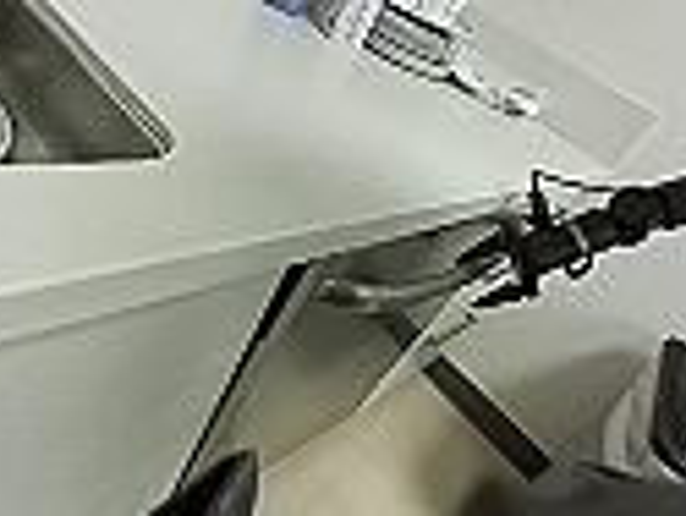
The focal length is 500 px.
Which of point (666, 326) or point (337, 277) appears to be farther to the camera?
point (666, 326)

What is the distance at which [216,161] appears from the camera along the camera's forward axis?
1.375 ft

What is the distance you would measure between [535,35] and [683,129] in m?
0.433

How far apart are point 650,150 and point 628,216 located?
677mm

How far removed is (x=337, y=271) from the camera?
0.535 m

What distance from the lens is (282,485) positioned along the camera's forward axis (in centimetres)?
121.5

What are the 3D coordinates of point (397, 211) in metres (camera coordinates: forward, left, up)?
(0.509, -0.056, 0.048)

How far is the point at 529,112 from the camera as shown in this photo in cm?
128.0

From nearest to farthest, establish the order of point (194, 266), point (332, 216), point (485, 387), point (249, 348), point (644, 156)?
point (194, 266) < point (332, 216) < point (249, 348) < point (644, 156) < point (485, 387)

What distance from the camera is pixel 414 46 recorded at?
1.050 m

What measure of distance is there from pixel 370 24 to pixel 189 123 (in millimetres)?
687

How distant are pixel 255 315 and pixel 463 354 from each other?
1265 millimetres

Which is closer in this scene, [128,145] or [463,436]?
[128,145]

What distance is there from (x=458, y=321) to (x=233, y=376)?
0.896 metres

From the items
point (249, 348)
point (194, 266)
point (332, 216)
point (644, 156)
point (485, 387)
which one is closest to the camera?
point (194, 266)

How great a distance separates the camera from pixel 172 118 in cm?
43.9

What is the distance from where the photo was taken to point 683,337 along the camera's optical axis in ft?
4.215

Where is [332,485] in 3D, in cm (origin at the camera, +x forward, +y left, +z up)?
(127.8, 2.9, -58.5)

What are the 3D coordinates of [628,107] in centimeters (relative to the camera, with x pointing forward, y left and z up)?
(125.0, -70.3, 37.3)

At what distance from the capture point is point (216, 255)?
13.55 inches

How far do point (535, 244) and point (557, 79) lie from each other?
80.5 cm

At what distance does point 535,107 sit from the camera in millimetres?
1304

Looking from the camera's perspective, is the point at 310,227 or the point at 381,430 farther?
the point at 381,430
